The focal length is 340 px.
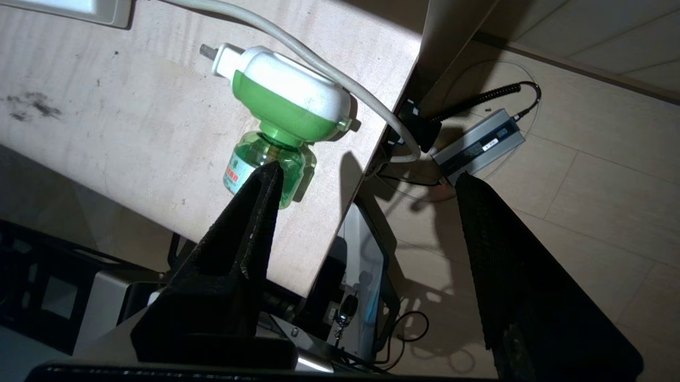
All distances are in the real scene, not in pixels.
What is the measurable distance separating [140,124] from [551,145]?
3.165 feet

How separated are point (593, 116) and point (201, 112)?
3.236ft

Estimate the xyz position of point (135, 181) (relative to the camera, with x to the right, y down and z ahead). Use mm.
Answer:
(-160, -7, 267)

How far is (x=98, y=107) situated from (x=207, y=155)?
0.312ft

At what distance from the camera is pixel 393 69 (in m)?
0.223

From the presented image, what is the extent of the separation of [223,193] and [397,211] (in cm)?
79.5

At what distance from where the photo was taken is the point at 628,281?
919mm

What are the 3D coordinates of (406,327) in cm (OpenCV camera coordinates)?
(21.0, 42.7, 106.1)

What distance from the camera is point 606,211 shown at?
0.900 metres

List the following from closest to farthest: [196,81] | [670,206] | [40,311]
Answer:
[196,81] → [40,311] → [670,206]

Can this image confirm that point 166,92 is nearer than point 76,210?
Yes

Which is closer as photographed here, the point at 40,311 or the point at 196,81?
the point at 196,81

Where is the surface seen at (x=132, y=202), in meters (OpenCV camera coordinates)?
(-0.167, 0.010, 0.273)

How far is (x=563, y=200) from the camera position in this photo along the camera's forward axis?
0.917 meters

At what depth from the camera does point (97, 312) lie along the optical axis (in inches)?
19.52

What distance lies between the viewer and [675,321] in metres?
0.912

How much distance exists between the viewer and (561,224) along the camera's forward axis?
0.929 m

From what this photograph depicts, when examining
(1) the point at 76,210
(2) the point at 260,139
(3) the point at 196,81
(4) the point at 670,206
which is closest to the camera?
(2) the point at 260,139

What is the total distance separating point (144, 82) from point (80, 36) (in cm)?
5.9

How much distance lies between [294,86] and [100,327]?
0.520 m

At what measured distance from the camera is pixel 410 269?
1034 mm

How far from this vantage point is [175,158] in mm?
257
